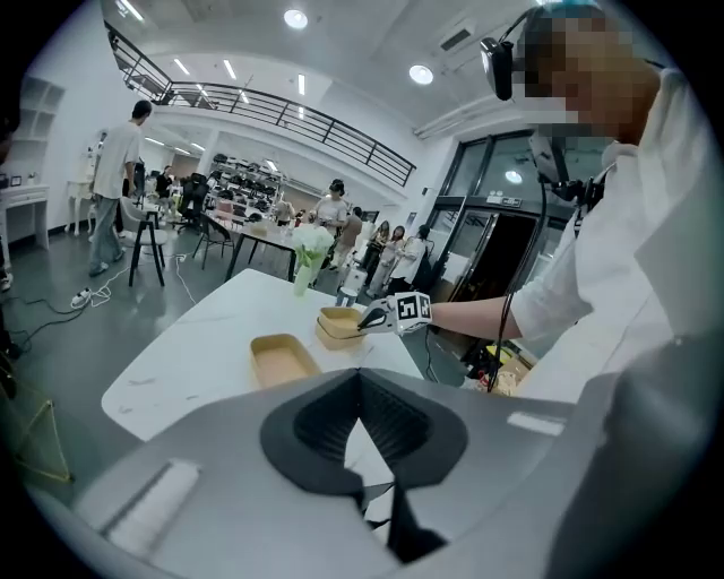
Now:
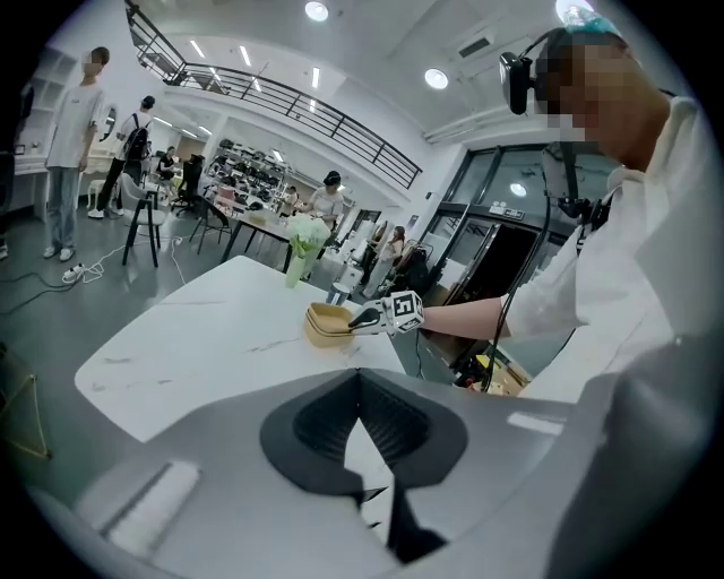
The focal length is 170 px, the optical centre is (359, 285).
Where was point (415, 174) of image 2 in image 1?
[410, 171]
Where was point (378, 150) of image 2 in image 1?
[370, 151]
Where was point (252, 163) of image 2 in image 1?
[248, 175]
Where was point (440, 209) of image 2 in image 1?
[438, 204]
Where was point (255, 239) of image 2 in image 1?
[257, 249]
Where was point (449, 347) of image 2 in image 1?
[458, 341]
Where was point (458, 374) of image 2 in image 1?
[470, 367]
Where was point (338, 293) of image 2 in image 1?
[346, 297]
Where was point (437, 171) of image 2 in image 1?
[431, 166]
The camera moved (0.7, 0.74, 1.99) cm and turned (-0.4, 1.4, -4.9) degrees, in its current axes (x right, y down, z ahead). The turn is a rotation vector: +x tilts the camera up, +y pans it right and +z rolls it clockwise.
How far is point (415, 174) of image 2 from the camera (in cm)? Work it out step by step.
Same point in image 1: (410, 171)
Lens distortion: too large to triangulate
Estimated depth ≈ 403.9 cm
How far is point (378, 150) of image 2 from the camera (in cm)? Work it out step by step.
Same point in image 1: (370, 151)
Lens distortion: too large to triangulate
Estimated depth ≈ 358.0 cm
